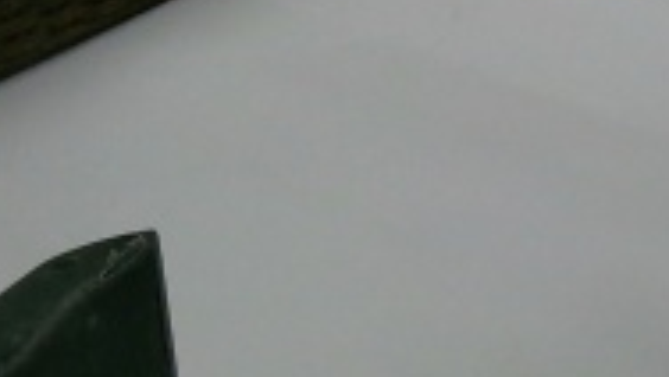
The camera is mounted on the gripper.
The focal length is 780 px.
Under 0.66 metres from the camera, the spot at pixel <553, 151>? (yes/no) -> Yes
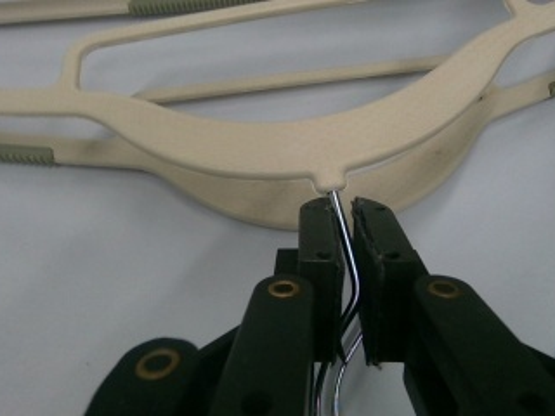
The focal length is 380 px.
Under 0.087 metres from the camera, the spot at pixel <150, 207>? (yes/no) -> No
